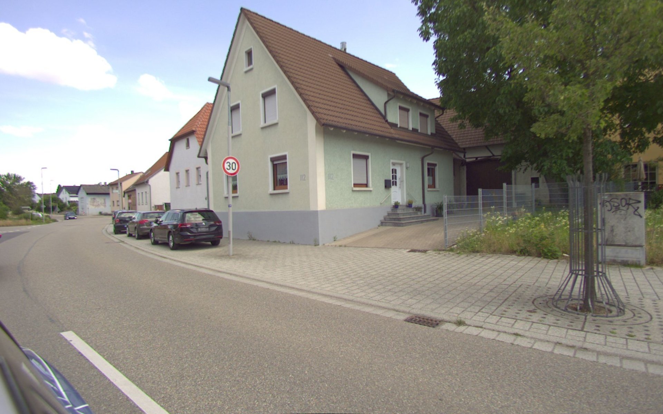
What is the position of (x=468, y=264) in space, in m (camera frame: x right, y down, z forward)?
(3.21, 1.29, 7.77)

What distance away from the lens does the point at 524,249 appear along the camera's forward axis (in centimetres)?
876

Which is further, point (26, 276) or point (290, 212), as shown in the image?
point (290, 212)

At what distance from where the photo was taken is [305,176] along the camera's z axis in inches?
506

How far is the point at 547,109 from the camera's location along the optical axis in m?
4.88

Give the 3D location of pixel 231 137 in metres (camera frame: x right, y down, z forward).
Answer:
(-4.55, -3.15, 16.43)

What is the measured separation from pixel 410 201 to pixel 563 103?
11.8 metres

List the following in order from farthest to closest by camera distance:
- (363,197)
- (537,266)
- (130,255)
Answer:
(363,197)
(130,255)
(537,266)

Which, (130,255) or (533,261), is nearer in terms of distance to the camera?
(533,261)

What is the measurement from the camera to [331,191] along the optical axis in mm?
12929

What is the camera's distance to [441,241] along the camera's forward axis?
11003 millimetres

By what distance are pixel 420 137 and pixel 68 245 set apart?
17.1m

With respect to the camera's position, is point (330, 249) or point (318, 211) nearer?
point (330, 249)

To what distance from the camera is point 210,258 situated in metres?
10.1

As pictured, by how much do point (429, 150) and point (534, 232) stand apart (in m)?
10.3

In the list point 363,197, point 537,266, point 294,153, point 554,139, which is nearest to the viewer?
point 537,266

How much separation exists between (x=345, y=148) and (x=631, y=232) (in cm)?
888

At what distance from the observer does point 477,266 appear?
297 inches

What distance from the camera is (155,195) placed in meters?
43.2

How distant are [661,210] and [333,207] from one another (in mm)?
8897

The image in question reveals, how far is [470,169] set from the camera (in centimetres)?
2876

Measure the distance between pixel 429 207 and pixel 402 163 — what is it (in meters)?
3.21

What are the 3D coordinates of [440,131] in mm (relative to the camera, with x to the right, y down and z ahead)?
(6681, -4231, 20095)
